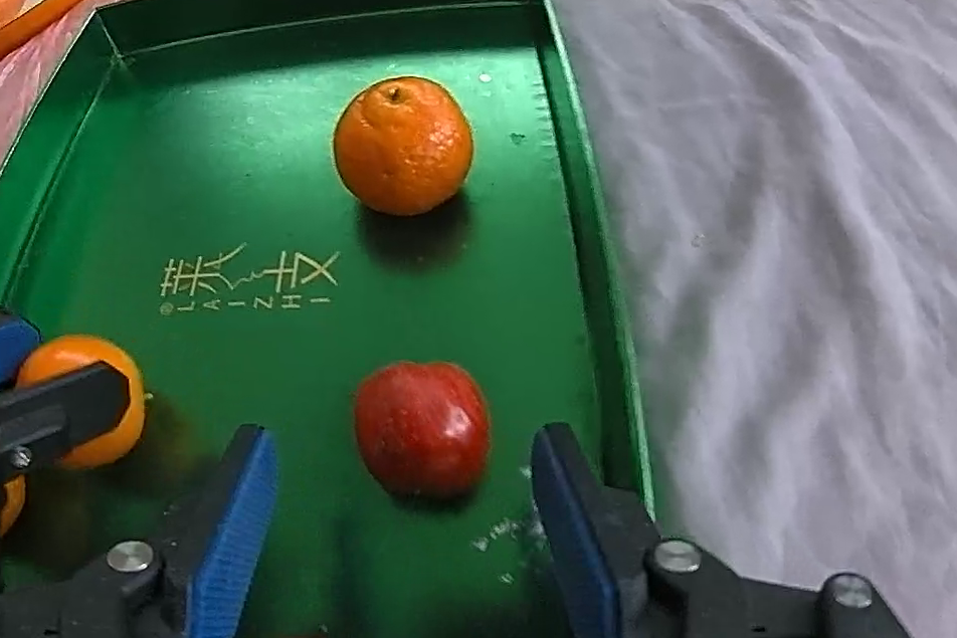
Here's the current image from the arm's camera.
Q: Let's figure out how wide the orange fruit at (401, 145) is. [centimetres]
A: 4.1
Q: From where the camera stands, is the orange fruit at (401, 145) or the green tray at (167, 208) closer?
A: orange fruit
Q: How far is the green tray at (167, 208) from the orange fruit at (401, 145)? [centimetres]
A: 9.9
